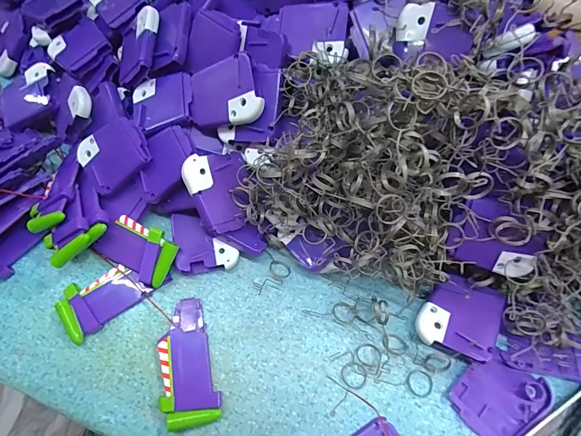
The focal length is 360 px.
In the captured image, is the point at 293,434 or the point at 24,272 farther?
the point at 24,272

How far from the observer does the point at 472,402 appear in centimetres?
27.0

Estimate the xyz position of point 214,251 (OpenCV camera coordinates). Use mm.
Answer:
(-64, 28, 291)

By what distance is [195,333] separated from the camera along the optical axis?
10.80 inches

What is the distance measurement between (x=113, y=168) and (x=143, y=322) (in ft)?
0.424

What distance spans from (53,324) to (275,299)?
184mm

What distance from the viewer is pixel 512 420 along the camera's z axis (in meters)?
0.267

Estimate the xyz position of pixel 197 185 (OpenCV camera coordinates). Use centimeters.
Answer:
(-7.2, -2.5, 26.6)

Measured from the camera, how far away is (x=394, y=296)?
303 mm

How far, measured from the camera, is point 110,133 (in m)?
0.284

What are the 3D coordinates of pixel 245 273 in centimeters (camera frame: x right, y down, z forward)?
(-4.0, 4.7, 30.1)

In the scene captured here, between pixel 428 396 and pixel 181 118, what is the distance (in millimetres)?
285

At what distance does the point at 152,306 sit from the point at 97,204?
0.098 meters

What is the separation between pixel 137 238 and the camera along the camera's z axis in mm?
287

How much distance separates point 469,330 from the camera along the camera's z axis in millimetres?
275

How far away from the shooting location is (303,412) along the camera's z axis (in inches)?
10.41

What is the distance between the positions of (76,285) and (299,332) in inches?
7.41

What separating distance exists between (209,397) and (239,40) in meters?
0.275

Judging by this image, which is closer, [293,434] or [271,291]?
[293,434]

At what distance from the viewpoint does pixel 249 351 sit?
10.95 inches
